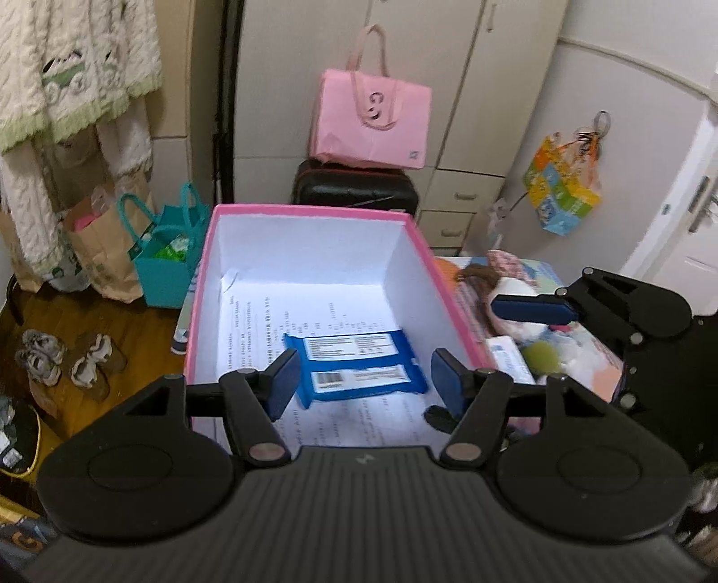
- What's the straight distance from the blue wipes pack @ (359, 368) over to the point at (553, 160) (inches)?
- The straight-line distance between the blue wipes pack @ (359, 368) and the point at (553, 160) is 37.6 in.
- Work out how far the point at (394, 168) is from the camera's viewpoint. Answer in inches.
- The point at (394, 168) lies at roughly 37.0 in from the camera.
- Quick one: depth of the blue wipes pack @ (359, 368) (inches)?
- Along the camera's viewing axis, the blue wipes pack @ (359, 368) is 12.3 in out.
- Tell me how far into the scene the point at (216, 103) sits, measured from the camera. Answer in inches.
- The estimated depth of the point at (216, 103) from the camera is 41.5 in.
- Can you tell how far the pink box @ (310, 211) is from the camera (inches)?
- Relative to the camera, the pink box @ (310, 211) sits at a depth of 13.2 in.
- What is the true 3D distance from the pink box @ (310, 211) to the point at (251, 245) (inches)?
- The distance from the pink box @ (310, 211) to the point at (251, 245) is 2.9 in.
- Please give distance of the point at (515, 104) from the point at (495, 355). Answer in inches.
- Measured in 3D, the distance from the point at (515, 104) to the point at (495, 355) is 42.3 in.
